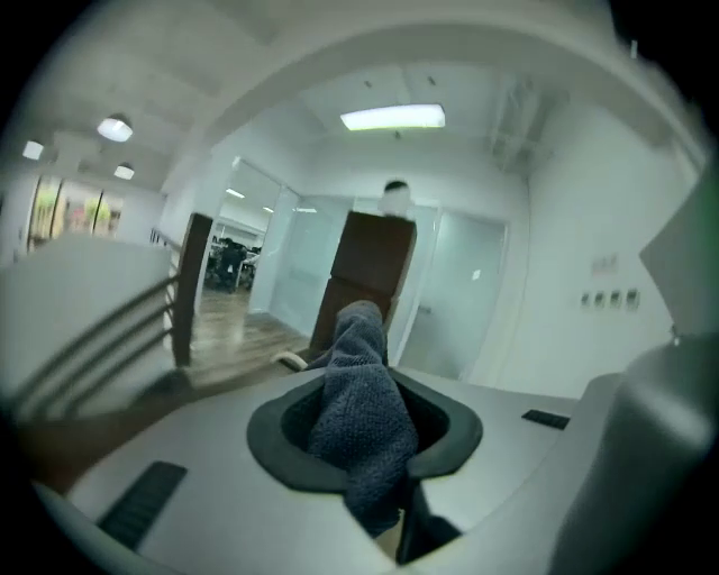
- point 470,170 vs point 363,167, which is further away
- Of point 470,170 and point 363,167, the more distant from the viewpoint is point 363,167.
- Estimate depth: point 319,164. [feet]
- Seen from the camera, point 319,164 lies at a depth of 9.2 feet.
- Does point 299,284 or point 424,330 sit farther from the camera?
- For point 299,284 versus point 424,330, the deeper object is point 299,284.
